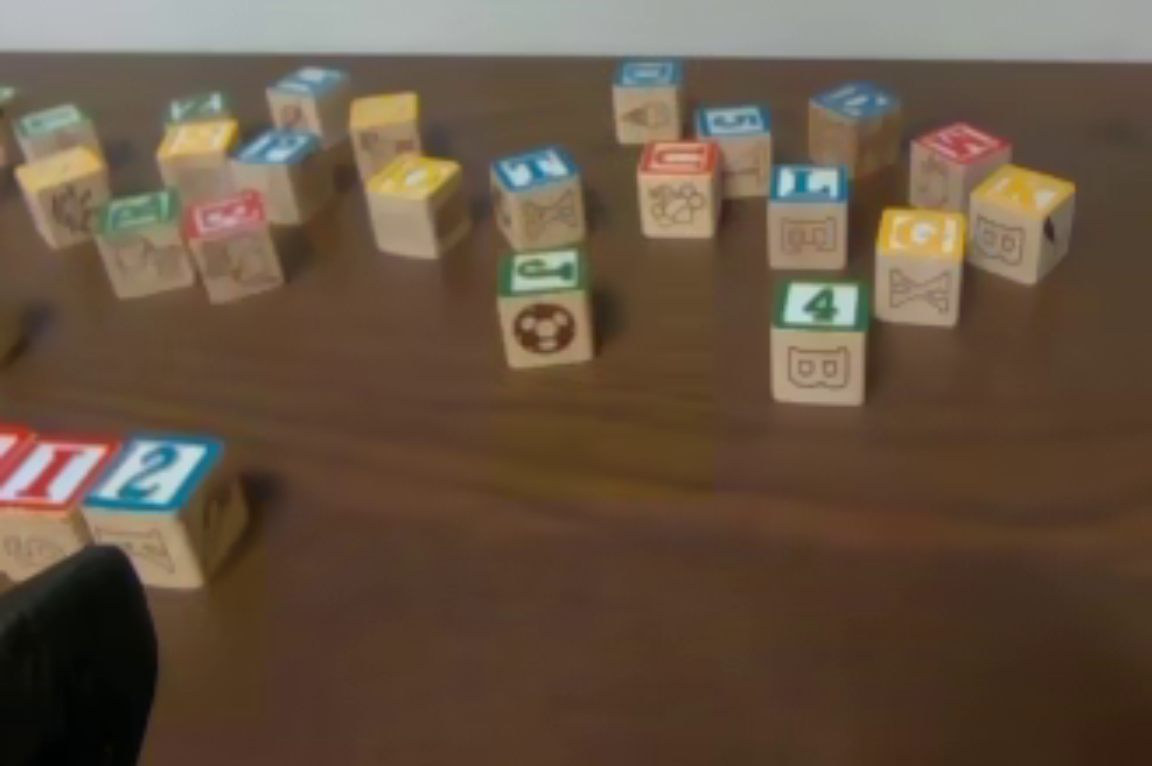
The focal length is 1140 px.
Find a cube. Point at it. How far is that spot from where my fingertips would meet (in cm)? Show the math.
Where the fingertips would meet: at (700, 646), depth ≈ 9.5 cm
Cube: at (1020, 201), depth ≈ 41.9 cm
Ahead = object depth − fingertip depth = 41.9 − 9.5 = 32.4 cm
Right of the fingertips ≈ 11.7 cm
Down from the fingertips ≈ -4.5 cm
Distance = √(ahead² + right² + down²) = √(32.4² + 11.7² + (-4.5)²) = 34.7 cm
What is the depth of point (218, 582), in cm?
32.1
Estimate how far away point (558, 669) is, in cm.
29.1
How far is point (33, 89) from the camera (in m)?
0.637
